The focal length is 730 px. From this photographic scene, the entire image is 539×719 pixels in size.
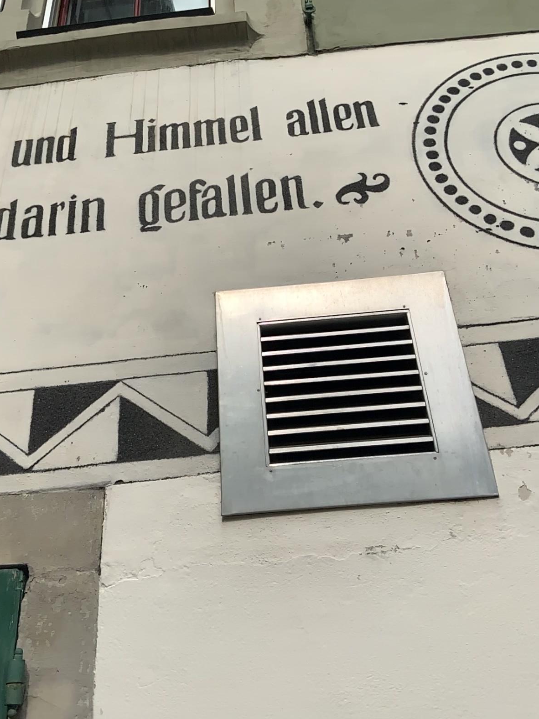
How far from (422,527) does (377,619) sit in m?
0.20

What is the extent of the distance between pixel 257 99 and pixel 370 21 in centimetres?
49

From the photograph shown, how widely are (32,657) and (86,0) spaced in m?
2.56

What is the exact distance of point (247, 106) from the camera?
6.90 feet

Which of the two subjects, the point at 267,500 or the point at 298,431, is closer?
the point at 267,500

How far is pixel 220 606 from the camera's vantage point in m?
1.43

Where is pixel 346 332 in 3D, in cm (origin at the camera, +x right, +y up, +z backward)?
(18, 6, -173)

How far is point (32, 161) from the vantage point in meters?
2.05

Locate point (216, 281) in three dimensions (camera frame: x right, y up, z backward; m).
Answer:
(-0.13, 0.19, -1.80)

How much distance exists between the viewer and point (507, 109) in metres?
2.02

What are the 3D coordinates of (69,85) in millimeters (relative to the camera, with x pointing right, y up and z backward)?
(-619, 846, -2214)

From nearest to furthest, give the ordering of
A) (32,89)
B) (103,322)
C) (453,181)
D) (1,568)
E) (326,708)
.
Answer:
(326,708) < (1,568) < (103,322) < (453,181) < (32,89)

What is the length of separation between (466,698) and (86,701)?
0.69 metres

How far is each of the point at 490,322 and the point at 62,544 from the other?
3.47ft

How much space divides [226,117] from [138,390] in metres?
0.90

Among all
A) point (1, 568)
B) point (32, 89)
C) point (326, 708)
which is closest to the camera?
point (326, 708)

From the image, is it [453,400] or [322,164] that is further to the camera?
[322,164]

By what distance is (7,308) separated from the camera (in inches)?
70.9

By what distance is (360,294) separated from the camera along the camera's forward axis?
1.74 meters

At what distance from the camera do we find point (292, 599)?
4.67 ft

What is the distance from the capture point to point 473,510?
4.87ft

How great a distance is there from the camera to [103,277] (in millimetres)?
1825

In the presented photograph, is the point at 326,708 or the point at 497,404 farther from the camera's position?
the point at 497,404
